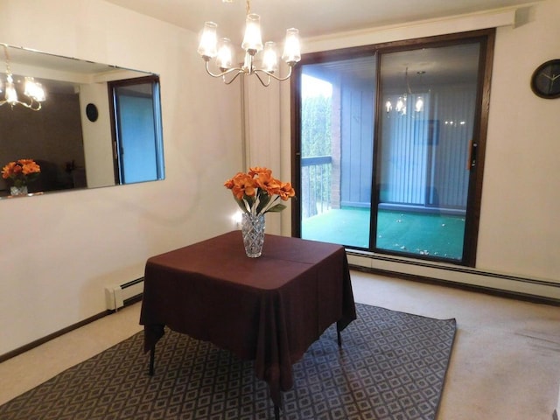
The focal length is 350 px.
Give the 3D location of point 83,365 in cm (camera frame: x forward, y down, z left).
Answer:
(226, 99, 126)

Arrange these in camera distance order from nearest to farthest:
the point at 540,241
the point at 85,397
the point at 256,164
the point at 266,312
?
1. the point at 266,312
2. the point at 85,397
3. the point at 540,241
4. the point at 256,164

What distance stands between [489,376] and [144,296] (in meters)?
2.12

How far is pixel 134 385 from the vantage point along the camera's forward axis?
2.06 m

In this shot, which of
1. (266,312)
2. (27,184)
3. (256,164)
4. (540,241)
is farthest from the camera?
(256,164)

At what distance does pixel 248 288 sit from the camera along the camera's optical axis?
1.67 meters

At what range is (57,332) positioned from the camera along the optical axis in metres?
2.62

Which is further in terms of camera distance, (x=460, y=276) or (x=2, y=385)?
(x=460, y=276)

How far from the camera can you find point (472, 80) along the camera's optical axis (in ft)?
10.8

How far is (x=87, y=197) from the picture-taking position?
275cm

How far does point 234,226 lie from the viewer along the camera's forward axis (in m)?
4.38

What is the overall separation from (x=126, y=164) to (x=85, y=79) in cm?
71

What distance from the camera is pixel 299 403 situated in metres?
1.91

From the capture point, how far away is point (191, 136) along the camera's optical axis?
3.67 meters

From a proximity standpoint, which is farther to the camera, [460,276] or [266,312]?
[460,276]

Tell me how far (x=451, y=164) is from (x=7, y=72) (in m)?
3.70

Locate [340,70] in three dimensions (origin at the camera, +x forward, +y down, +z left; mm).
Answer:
(4164, -1646, -717)

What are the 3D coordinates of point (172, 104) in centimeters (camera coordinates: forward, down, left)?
(342, -102, 104)

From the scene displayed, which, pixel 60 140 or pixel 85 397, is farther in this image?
pixel 60 140

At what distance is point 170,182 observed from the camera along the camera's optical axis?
3.48 meters

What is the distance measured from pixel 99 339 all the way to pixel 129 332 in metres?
0.20

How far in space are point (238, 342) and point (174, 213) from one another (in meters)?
2.11

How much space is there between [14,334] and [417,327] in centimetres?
286
